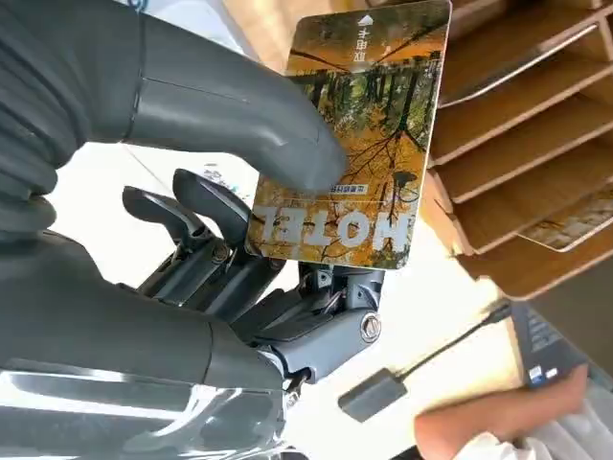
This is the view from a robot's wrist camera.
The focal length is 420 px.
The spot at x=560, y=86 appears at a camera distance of 19.4 cm.
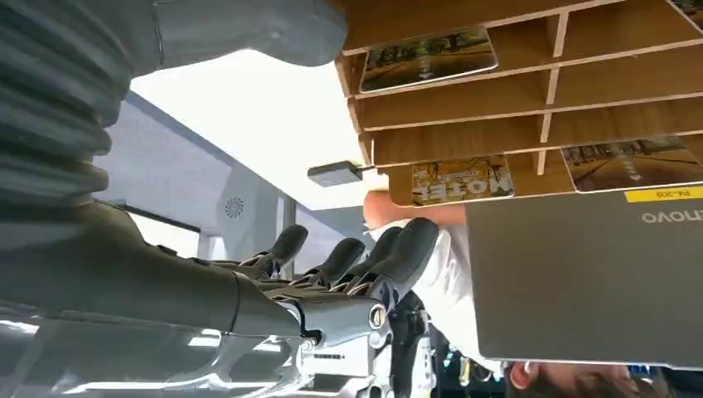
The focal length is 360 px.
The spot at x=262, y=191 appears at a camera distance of 153.3 cm.
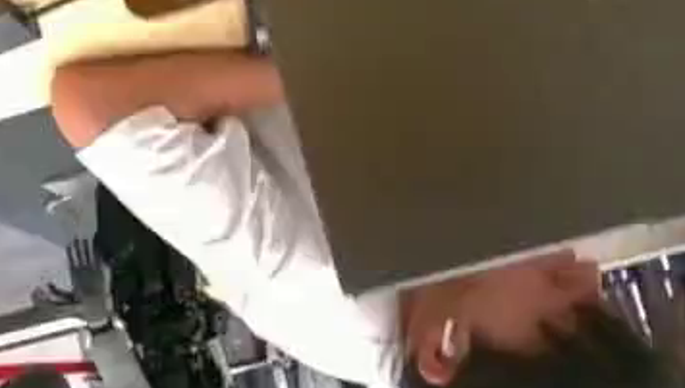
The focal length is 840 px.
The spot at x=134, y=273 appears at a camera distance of 209.2 cm.
